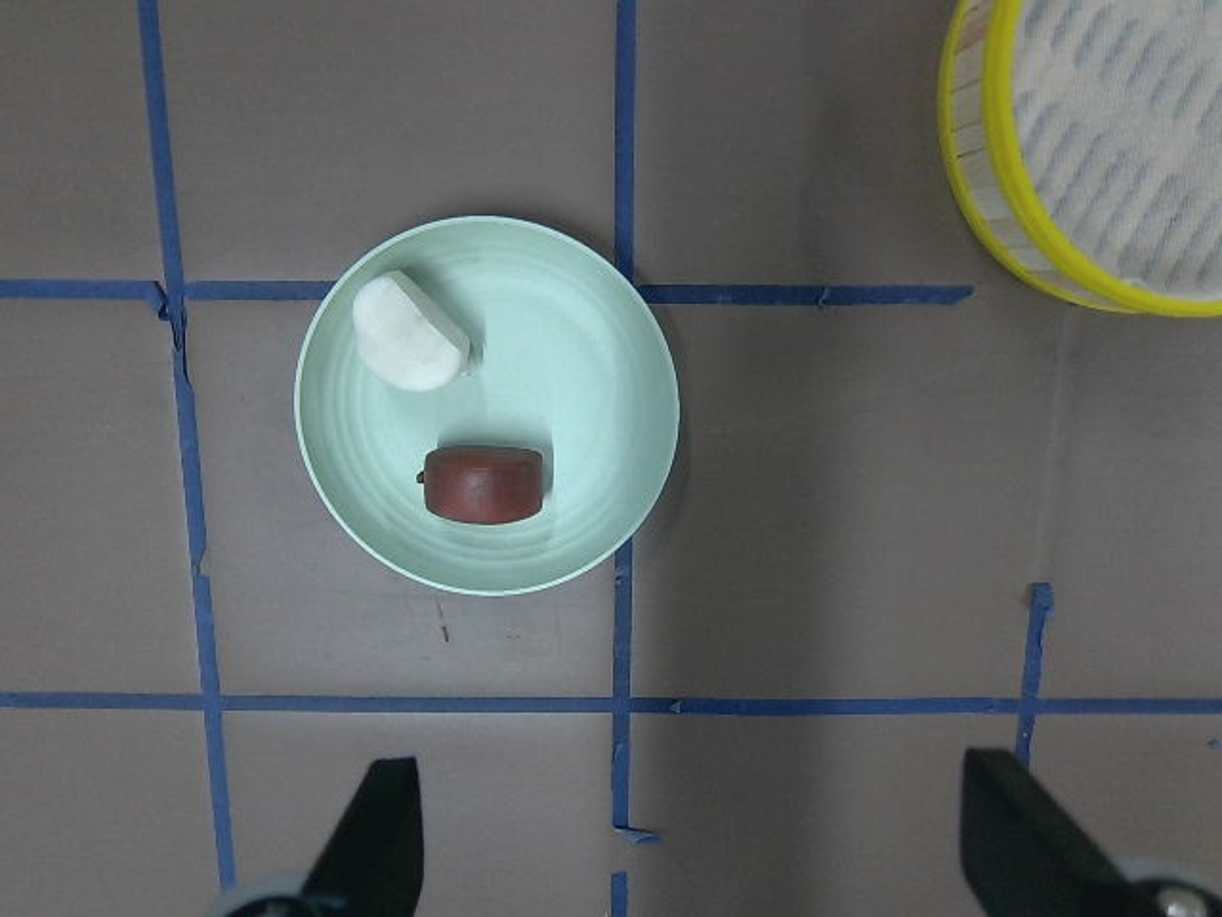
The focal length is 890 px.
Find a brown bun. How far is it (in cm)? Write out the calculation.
Position in the image: (484, 486)
Endpoints: (424, 485), (543, 485)
Span in pixels = 543 − 424 = 119 px
Real span ≈ 6.2 cm
Distance = focal length × real span ÷ span in pixels = 890 × 6.2 ÷ 119 = 46.4 cm
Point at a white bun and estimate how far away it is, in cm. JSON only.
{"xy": [411, 331], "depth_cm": 45.4}
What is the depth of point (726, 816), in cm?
53.8
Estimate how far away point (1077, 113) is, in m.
0.42
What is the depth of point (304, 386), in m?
0.46
